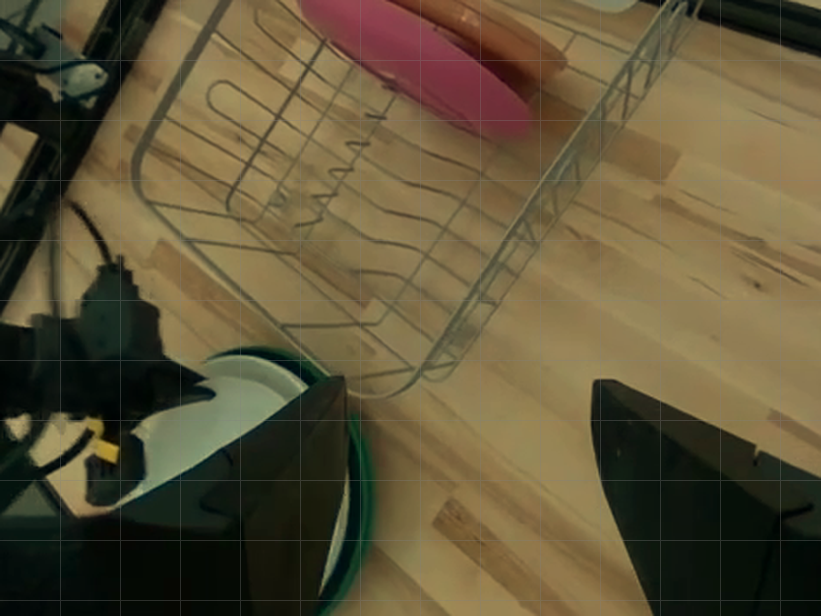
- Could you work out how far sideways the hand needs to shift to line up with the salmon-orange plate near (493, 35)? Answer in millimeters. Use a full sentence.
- In the left-right direction, the salmon-orange plate near (493, 35) is displaced from the claw by 34 mm right.
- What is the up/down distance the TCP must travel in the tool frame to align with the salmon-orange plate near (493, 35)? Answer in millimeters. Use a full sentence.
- Aligning the fingers with the salmon-orange plate near (493, 35), as seen in the wrist camera, takes a vertical move of 90 mm up.
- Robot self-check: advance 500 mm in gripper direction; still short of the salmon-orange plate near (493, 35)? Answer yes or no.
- no
